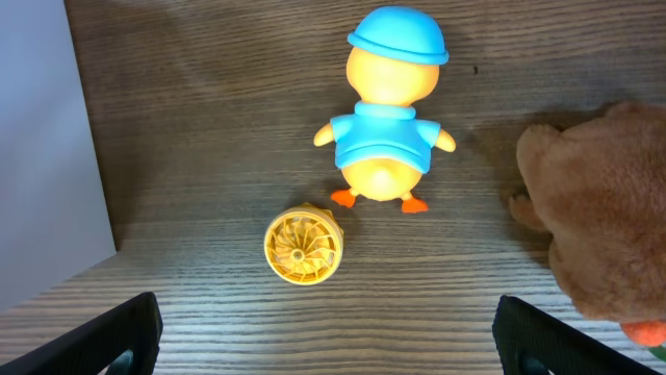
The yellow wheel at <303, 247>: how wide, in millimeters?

51 mm.

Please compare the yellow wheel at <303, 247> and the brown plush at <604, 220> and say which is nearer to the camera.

The brown plush.

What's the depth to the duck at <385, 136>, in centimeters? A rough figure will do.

18 cm.

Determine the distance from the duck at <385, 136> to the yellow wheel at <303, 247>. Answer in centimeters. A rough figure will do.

9 cm.

